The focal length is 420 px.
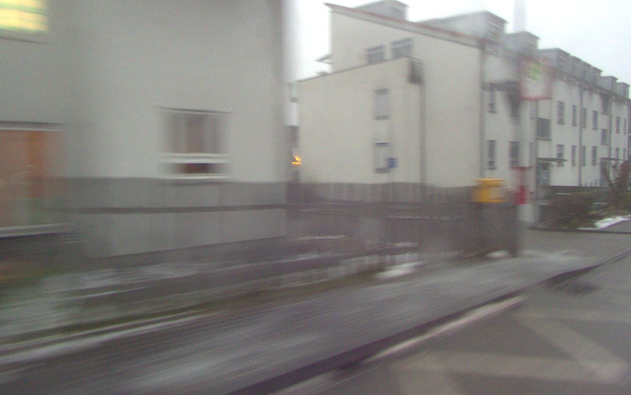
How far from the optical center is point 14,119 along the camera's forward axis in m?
8.10

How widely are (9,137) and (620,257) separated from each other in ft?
41.0

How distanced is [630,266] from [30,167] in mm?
11733

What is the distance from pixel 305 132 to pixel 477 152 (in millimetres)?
10935

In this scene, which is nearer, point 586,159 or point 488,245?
point 488,245

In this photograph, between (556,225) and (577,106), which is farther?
(577,106)

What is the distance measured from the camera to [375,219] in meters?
6.11

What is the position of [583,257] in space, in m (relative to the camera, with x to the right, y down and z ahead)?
(5.49, 1.18, 8.71)

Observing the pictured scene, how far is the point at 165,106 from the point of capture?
660cm

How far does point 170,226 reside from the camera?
13.6 feet

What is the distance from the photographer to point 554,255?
9096 mm

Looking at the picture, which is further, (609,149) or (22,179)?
(609,149)

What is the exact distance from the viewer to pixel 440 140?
2177 centimetres

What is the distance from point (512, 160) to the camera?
22690 mm

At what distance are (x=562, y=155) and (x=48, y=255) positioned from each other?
3017cm

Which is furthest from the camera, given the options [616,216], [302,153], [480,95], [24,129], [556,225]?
[302,153]

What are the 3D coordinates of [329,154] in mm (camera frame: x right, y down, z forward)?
(847, -2502, 25633)

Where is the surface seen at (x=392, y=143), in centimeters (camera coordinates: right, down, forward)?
(406, -270, 2213)

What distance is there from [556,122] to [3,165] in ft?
94.9

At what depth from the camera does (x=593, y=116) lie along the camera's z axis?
107 ft

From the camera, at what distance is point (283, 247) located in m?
7.10

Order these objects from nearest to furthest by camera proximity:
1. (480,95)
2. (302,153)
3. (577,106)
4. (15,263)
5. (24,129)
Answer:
1. (15,263)
2. (24,129)
3. (480,95)
4. (302,153)
5. (577,106)

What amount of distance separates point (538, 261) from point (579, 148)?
90.8 feet
